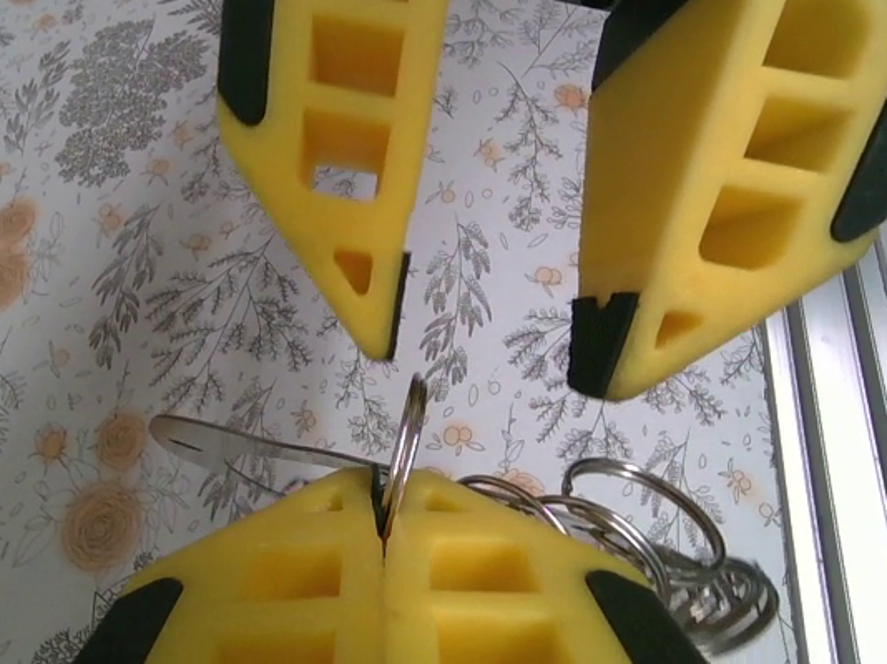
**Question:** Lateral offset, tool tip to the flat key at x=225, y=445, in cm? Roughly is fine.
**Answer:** left: 8 centimeters

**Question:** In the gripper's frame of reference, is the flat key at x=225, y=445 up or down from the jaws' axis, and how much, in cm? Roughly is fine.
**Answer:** down: 15 centimeters

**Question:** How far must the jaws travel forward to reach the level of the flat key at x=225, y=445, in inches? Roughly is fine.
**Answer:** approximately 7 inches

